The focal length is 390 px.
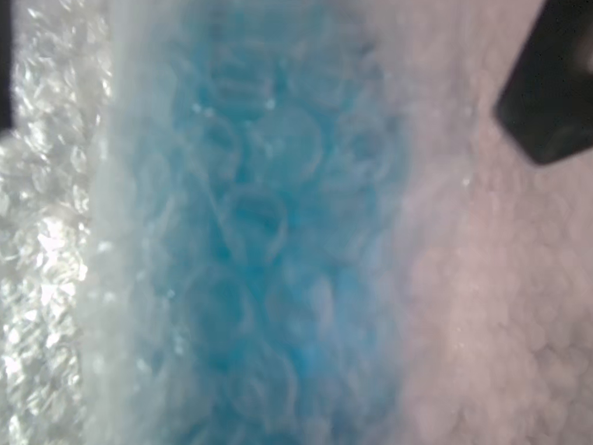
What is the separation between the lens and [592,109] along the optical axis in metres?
0.07

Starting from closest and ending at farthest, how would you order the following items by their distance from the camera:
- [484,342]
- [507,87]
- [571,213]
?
1. [507,87]
2. [484,342]
3. [571,213]

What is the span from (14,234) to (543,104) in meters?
0.12

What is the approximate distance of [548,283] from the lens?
176mm

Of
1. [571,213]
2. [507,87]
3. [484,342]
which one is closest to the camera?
[507,87]

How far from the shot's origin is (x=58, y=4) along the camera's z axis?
117 mm

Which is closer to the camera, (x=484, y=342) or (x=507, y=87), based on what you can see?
(x=507, y=87)

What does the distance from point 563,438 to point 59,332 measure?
7.42 inches

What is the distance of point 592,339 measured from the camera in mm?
181

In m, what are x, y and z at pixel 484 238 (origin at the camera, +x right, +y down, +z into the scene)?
(0.074, 0.006, 0.165)

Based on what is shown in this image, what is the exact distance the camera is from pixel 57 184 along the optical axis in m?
0.11

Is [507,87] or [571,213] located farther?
[571,213]

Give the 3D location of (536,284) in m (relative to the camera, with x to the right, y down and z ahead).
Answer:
(0.098, 0.025, 0.172)

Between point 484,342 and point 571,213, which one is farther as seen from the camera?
point 571,213

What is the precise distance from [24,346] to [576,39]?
0.439 ft

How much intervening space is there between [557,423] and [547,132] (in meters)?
0.14

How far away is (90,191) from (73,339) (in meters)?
0.04

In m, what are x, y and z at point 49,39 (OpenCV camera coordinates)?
(-0.074, -0.051, 0.113)

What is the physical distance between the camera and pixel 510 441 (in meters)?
0.15

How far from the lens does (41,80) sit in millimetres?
110

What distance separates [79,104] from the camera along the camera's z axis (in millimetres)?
113

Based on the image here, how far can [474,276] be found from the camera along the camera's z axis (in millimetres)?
159

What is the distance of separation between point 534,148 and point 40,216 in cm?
11.8
